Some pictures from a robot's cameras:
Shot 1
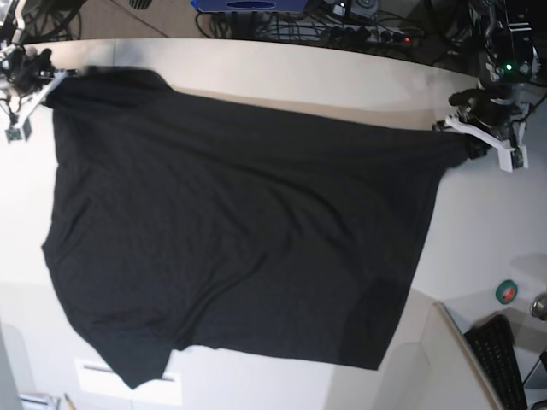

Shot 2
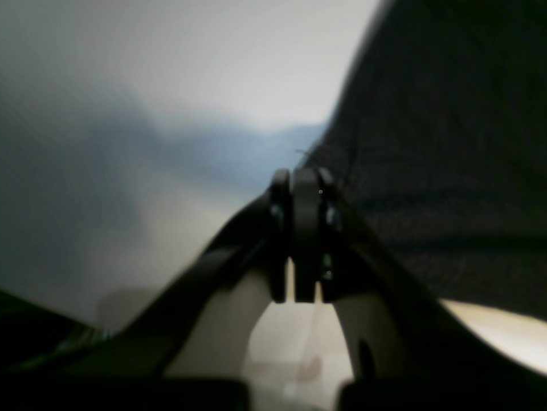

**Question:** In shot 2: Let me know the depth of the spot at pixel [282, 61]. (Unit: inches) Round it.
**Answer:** approx. 10 inches

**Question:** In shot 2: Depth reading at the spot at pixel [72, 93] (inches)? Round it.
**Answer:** approx. 11 inches

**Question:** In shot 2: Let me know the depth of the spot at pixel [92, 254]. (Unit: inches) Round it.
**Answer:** approx. 10 inches

